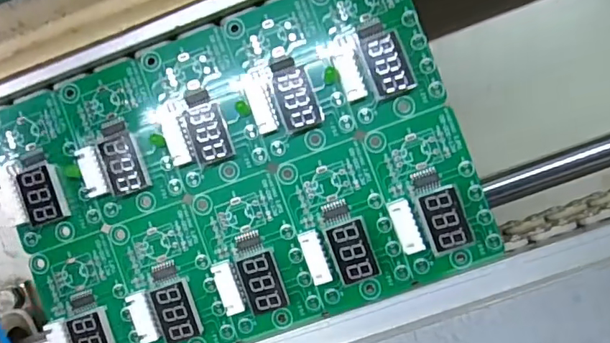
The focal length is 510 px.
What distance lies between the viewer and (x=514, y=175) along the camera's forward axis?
0.28 m

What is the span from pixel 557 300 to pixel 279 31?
0.14 meters

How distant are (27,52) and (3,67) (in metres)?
0.01

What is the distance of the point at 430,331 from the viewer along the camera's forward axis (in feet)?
0.64

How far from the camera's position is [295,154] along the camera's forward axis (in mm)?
204

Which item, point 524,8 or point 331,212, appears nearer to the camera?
point 331,212

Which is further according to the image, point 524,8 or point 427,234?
point 524,8

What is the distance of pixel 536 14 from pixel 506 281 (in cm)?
18.5

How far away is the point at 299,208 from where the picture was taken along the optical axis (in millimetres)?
203

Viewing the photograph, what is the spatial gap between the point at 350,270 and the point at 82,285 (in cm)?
11.0

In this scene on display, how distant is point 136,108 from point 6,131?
0.06 meters

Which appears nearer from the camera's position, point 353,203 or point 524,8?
point 353,203

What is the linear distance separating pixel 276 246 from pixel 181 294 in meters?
0.04

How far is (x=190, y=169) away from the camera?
7.94 inches

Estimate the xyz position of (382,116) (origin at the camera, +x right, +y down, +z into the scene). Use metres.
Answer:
(0.030, -0.021, 0.205)

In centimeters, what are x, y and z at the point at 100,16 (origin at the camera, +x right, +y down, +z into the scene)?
(-8.0, -6.0, 18.8)

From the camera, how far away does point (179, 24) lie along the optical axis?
0.648 ft

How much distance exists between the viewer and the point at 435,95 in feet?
0.68

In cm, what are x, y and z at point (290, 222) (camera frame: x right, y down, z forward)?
(-0.6, 2.0, 20.3)

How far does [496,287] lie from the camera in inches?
7.73

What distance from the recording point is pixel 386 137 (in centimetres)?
20.4
